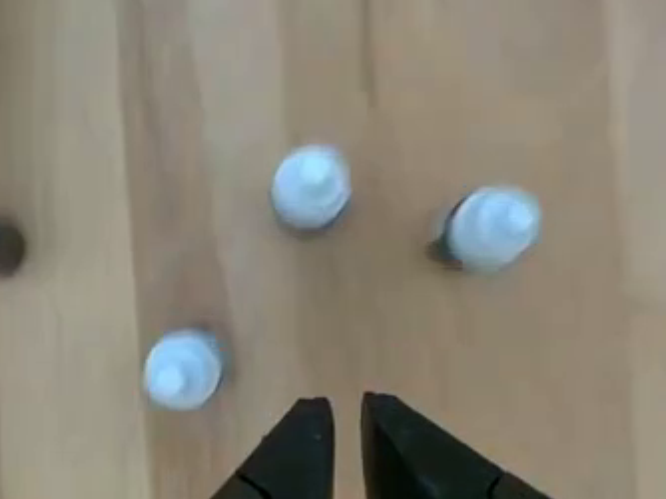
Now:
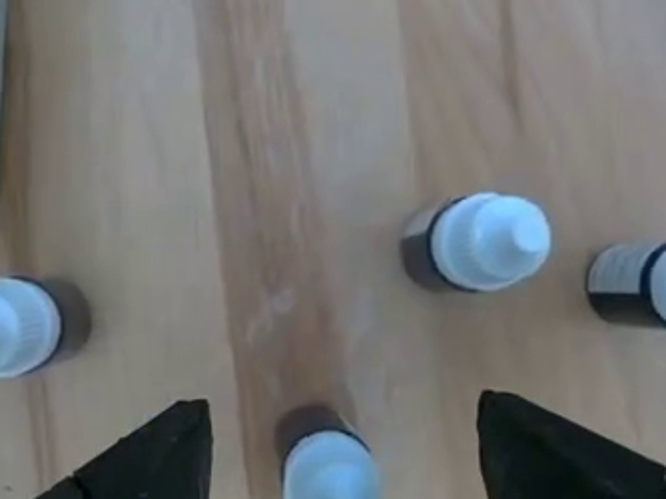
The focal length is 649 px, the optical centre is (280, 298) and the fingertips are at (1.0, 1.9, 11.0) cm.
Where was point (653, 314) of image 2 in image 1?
[450, 254]
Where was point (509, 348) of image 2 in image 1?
[361, 287]
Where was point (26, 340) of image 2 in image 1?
out of view
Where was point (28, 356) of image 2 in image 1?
out of view
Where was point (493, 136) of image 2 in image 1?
[352, 117]
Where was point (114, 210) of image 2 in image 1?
[47, 163]
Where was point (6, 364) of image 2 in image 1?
out of view
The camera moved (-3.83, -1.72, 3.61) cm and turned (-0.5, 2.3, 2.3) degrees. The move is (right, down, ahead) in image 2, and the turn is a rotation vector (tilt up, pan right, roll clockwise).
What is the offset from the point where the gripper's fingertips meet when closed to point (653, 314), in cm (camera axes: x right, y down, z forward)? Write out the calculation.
In image 1: (450, 254)
Lens distortion: small
Corrected for the turn = (450, 254) rotated by (0.5, -2.3, -2.3) degrees = (421, 243)
Parallax in x = 421 - 653 = -232 px
Pixels from centre = 421 - 280 = 141 px
Depth = (focal length * move right - pixels from centre * move ahead) / parallax = (649 * (-3.83) - 141 * 3.61) / (-232) = (-2485.67 - 509.01) / (-232) = -2994.68 / (-232) = 12.9 cm
Right of the camera = (x - centre x) * depth / focal length = (653 - 280) * 12.9 / 649 = 7.4 cm
Down from the camera = (y - centre y) * depth / focal length = (314 - 298) * 12.9 / 649 = 0.3 cm
Offset = (right, down, depth) - fingertips = (7.4, 0.3, 12.9) - (1.0, 1.9, 11.0) = (6.4, -1.6, 1.9) cm
Between the fingers? no
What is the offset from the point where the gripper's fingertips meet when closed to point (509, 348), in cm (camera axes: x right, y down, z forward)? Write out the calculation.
In image 1: (361, 287)
Lens distortion: small
Corrected for the turn = (361, 287) rotated by (0.5, -2.3, -2.3) degrees = (334, 279)
Parallax in x = 334 - 509 = -175 px
Pixels from centre = 334 - 280 = 54 px
Depth = (focal length * move right - pixels from centre * move ahead) / parallax = (649 * (-3.83) - 54 * 3.61) / (-175) = (-2485.67 - 194.94) / (-175) = -2680.61 / (-175) = 15.3 cm
Right of the camera = (x - centre x) * depth / focal length = (509 - 280) * 15.3 / 649 = 5.4 cm
Down from the camera = (y - centre y) * depth / focal length = (348 - 298) * 15.3 / 649 = 1.2 cm
Offset = (right, down, depth) - fingertips = (5.4, 1.2, 15.3) - (1.0, 1.9, 11.0) = (4.4, -0.7, 4.3) cm
Between the fingers? no
